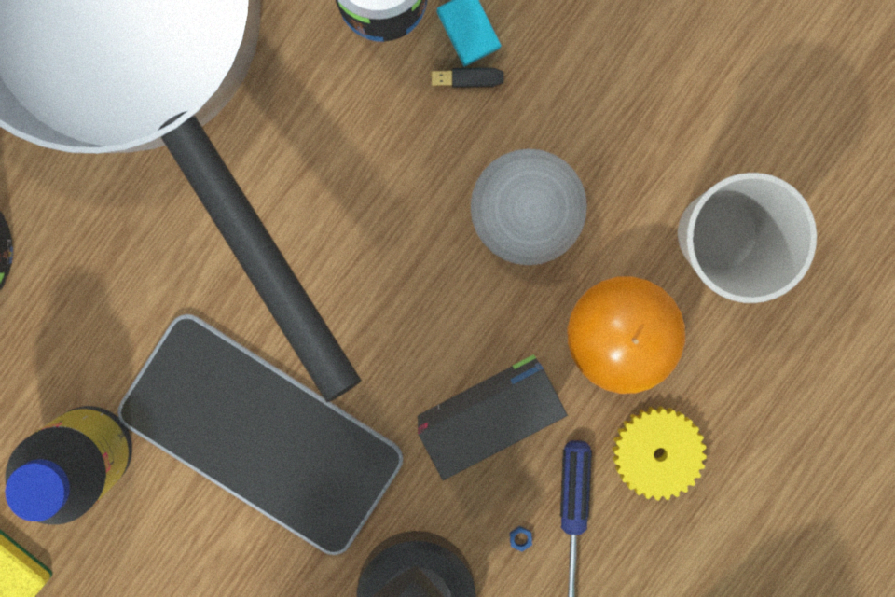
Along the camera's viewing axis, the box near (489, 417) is 87.2 cm out.
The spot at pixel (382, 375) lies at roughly 94.3 cm from the camera.
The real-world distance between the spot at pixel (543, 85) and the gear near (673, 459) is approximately 23.6 cm.
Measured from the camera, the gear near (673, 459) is 93.7 cm away.
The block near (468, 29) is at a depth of 90.8 cm.
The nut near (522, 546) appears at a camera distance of 94.7 cm.
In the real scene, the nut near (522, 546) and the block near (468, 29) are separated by 30.9 cm, point to point.
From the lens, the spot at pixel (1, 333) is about 93.7 cm away.
